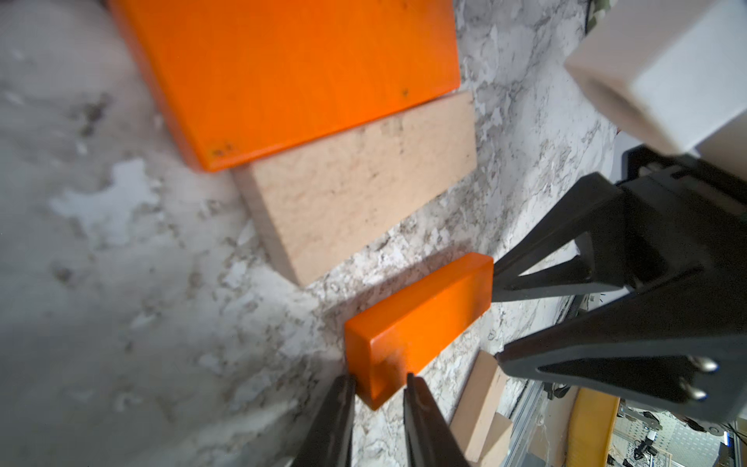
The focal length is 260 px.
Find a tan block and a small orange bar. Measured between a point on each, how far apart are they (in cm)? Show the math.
Tan block: at (356, 190), depth ≈ 7.0 cm
Small orange bar: at (419, 323), depth ≈ 9.6 cm
Gap in the image plane ≈ 4.7 cm
Depth gap = 9.6 - 7.0 = 2.6 cm
Straight-line distance = sqrt(gap in the image plane^2 + depth gap^2) = sqrt(4.7^2 + 2.6^2) = 5.4 cm
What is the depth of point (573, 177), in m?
0.30
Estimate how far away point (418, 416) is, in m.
0.07
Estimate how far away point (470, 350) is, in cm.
17.3
